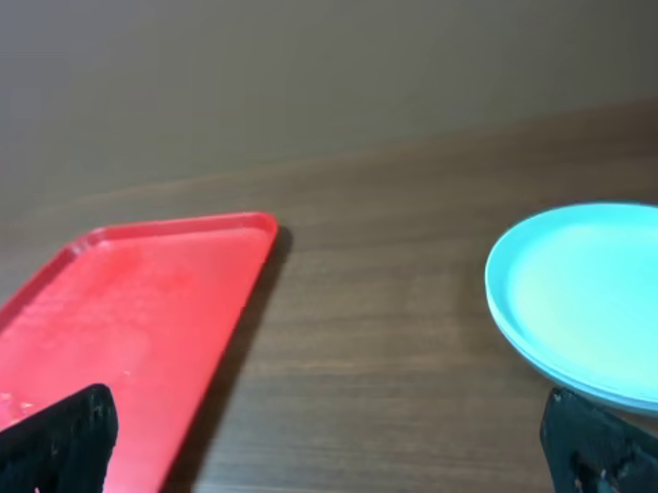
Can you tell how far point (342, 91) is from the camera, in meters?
0.575 meters.
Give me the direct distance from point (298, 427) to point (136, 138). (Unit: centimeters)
52.6 centimeters.
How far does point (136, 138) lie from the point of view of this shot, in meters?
0.655 meters.
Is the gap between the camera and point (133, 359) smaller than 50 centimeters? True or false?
True.
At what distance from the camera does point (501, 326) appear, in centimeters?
29.3 centimeters.
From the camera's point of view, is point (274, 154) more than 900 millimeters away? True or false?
False.
